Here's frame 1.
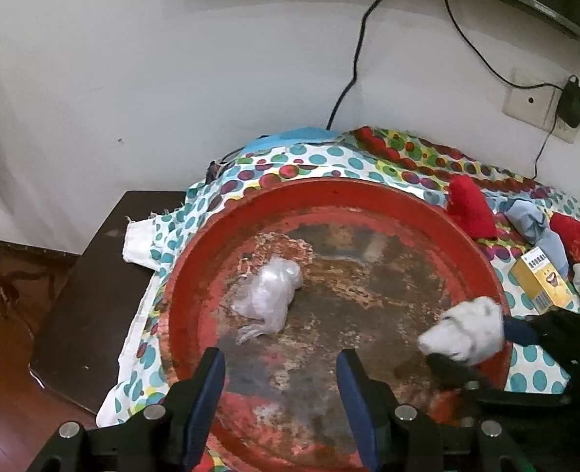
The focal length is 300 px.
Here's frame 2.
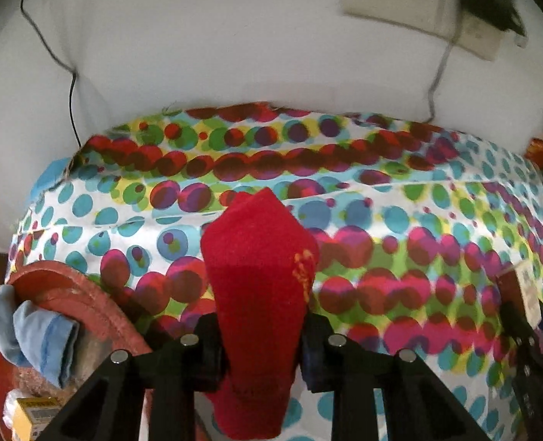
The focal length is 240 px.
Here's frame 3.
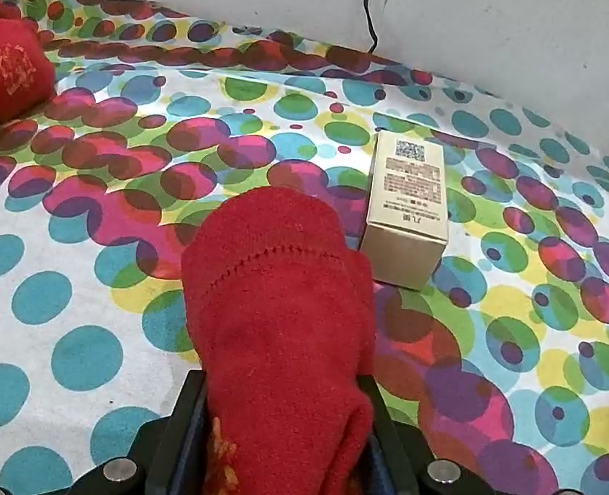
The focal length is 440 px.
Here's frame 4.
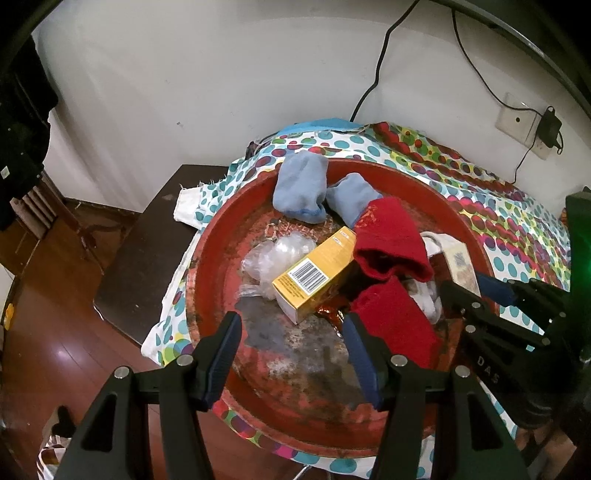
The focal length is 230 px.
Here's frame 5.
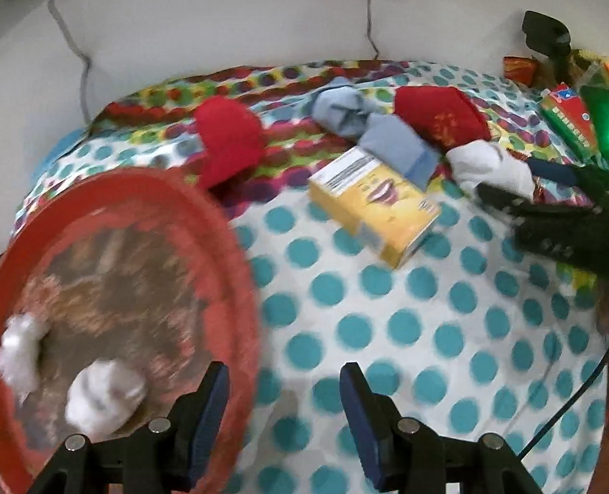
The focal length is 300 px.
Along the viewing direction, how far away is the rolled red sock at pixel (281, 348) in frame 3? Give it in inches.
3.7 inches.
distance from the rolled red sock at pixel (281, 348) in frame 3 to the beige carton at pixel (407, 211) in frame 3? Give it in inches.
3.1 inches.
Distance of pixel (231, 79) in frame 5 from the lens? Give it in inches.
13.1 inches.
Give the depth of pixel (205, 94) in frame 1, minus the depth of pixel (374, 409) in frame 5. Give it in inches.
15.5 inches.
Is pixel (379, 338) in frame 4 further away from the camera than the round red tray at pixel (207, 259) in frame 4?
No.
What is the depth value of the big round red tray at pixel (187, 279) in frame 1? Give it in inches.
10.8 inches.
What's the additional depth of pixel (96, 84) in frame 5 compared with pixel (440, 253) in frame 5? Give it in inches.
2.9 inches.
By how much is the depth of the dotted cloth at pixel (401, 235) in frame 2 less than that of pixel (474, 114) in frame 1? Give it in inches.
9.2 inches.
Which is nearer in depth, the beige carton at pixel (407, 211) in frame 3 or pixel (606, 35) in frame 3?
The beige carton at pixel (407, 211) in frame 3.
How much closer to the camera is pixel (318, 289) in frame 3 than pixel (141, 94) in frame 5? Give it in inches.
7.4 inches.
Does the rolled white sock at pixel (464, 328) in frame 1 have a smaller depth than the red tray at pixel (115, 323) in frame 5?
Yes.
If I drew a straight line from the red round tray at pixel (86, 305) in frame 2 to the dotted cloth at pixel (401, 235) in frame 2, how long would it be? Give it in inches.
10.3 inches.
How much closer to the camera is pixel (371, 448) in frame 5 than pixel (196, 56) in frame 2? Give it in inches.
3.6 inches.
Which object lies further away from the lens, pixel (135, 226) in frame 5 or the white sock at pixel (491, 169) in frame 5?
Pixel (135, 226) in frame 5.
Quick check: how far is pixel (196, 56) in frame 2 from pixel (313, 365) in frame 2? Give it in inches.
8.8 inches.
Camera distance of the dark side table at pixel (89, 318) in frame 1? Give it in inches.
16.8 inches.
